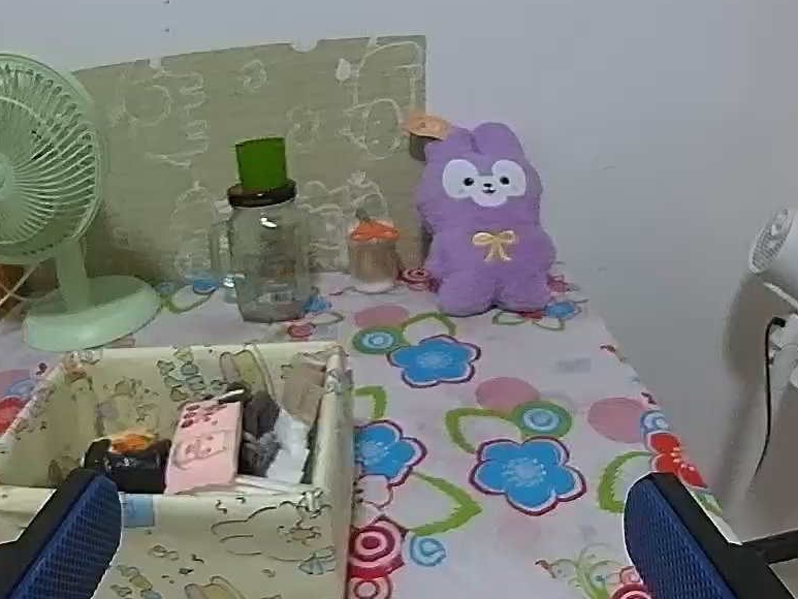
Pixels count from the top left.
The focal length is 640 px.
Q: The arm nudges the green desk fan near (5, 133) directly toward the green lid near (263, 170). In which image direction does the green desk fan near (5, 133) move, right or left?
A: right
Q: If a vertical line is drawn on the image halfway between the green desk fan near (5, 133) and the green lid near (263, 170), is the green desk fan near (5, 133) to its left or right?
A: left
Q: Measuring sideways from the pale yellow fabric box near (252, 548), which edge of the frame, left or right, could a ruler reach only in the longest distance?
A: right
